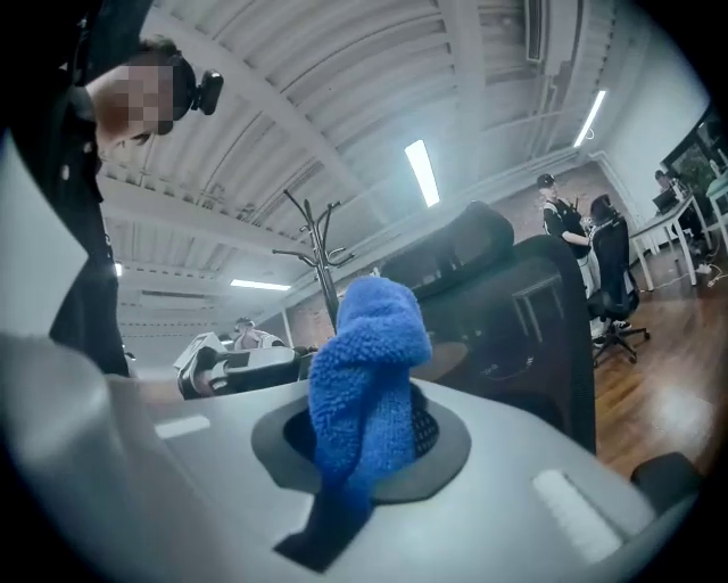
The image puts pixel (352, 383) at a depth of 6 cm.
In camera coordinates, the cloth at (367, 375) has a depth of 6 cm.
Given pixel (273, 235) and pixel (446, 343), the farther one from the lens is pixel (273, 235).
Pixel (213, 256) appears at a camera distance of 217 cm.
